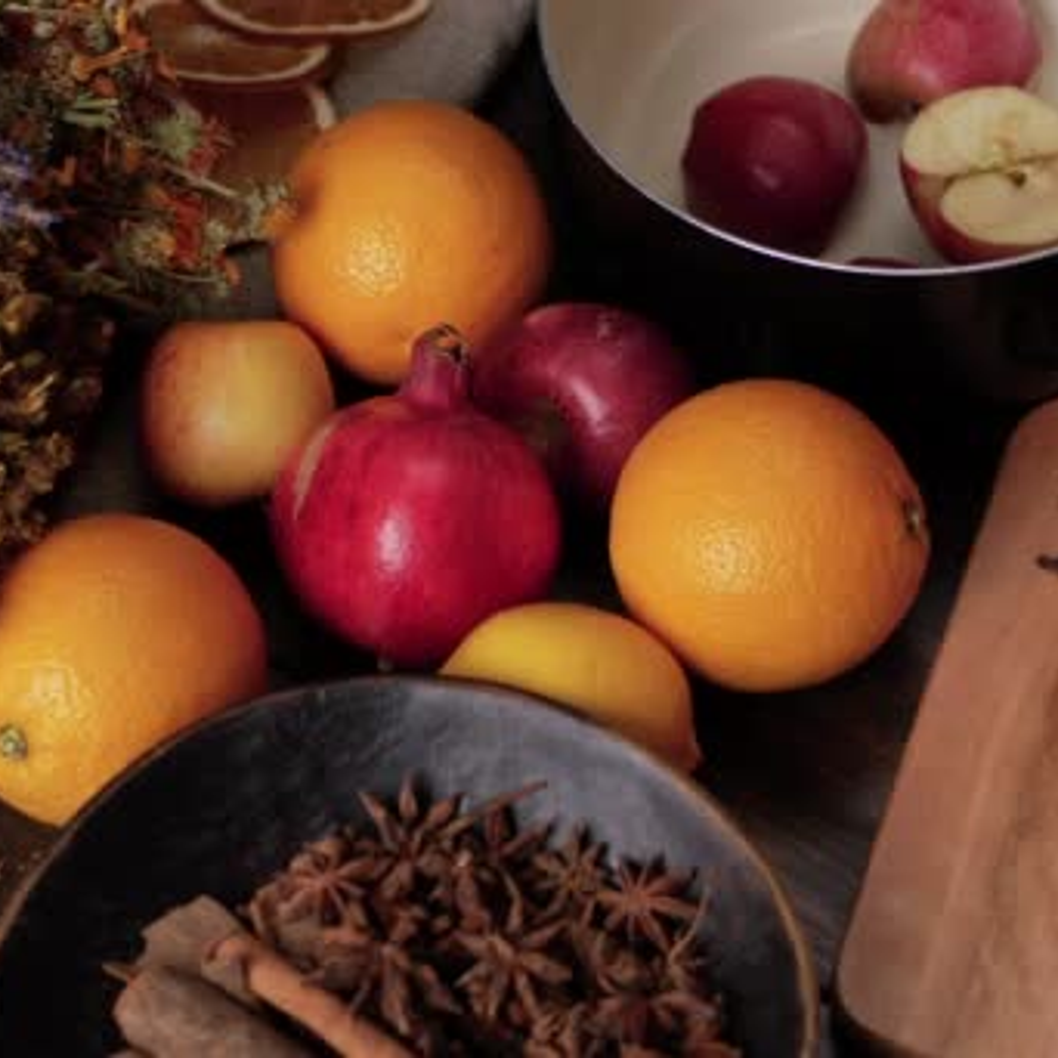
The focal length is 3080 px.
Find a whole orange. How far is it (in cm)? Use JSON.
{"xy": [768, 533], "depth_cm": 84.5}
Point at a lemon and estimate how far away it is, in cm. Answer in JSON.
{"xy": [589, 672], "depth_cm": 83.9}
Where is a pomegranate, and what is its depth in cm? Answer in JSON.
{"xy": [416, 515], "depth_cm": 85.6}
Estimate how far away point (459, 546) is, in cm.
86.1
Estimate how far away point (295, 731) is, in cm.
81.7
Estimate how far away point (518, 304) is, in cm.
94.1
